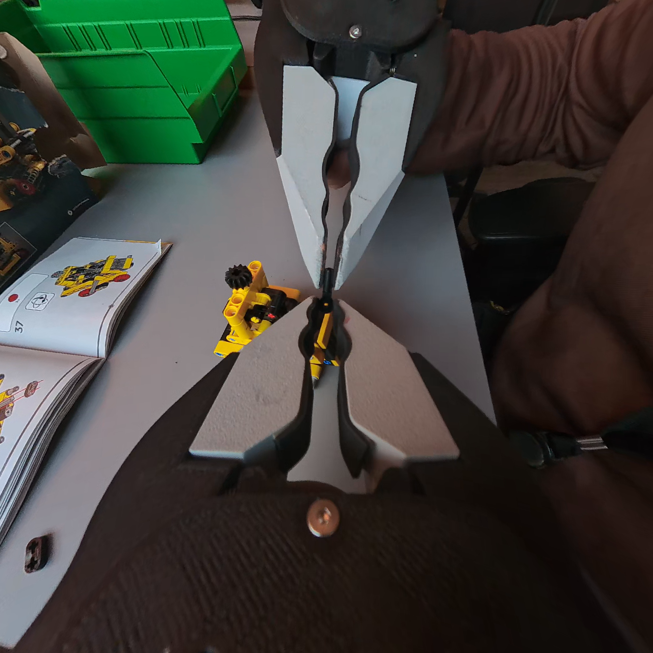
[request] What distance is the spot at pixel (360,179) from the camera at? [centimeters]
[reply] about 13.0 cm
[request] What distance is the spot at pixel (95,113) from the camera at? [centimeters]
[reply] about 28.2 cm
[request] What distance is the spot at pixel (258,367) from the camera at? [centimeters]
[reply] about 8.9 cm
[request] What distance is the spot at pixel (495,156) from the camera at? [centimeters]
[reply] about 25.6 cm
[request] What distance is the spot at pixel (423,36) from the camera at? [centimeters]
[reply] about 12.5 cm
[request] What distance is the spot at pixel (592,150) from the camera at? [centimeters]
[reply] about 24.6 cm
